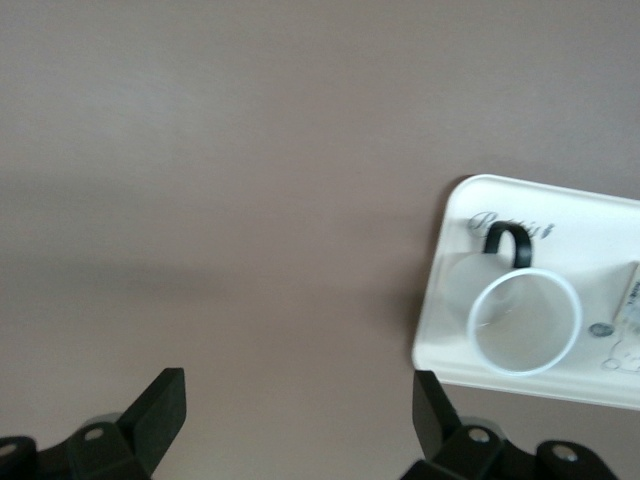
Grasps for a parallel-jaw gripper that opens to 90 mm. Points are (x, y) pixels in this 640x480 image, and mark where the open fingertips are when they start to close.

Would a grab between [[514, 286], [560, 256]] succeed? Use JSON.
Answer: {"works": true}

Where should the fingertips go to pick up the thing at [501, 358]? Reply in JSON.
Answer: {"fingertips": [[517, 292], [567, 259]]}

